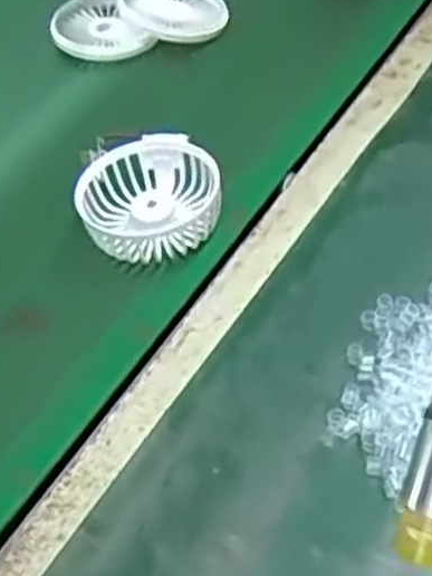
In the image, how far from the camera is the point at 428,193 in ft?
1.71

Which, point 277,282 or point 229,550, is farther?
point 277,282

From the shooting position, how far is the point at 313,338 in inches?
17.75

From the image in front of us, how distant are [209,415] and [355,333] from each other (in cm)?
9.1

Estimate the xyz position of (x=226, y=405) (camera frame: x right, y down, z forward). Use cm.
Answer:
(0.5, 6.1, 42.9)

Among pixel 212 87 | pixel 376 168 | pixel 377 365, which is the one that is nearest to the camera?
pixel 377 365

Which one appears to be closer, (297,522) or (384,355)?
(297,522)

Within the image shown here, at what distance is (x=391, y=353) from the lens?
1.417 feet

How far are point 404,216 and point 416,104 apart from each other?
10.8 cm

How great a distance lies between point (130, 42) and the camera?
0.68 m

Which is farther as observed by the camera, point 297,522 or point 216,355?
point 216,355

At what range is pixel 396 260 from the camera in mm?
488

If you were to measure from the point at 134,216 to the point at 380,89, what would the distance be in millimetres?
207

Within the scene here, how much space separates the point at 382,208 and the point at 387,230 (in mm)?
20

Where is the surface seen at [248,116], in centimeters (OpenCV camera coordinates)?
(2.9, -14.8, 73.5)

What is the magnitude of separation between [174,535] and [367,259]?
20.2 centimetres

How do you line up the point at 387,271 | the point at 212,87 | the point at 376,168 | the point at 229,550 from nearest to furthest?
the point at 229,550
the point at 387,271
the point at 376,168
the point at 212,87

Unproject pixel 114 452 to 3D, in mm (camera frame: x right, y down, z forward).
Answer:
(-51, 84, 425)

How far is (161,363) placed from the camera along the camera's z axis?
1.513 ft

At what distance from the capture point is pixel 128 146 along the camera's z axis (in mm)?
561

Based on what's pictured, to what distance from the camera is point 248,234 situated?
524 mm

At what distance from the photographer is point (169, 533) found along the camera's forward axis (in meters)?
0.39

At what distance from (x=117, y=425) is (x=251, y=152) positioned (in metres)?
0.37
